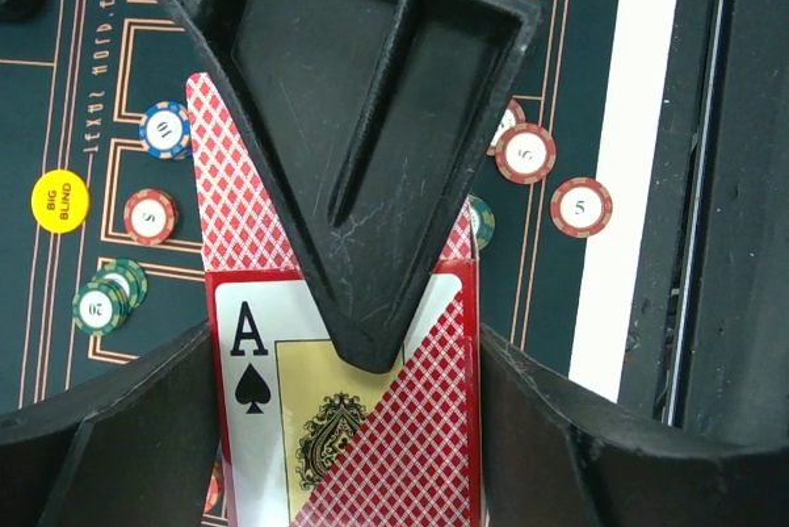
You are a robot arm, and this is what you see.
Say whether the red chip at 580,204 is left of the gripper.
Answer:
no
How far to the left or right of where the gripper is pointing is the red playing-card box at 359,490 (mm)?
Answer:
4 mm right
Please estimate how far the red chip at 580,204 lies ahead of the gripper tips along its pointing axis. Report lengths in mm.
Answer:
170 mm
In this wrist-cam shot, is the green chip at 481,204 on the left or the right side of the fingers?
Answer:
right
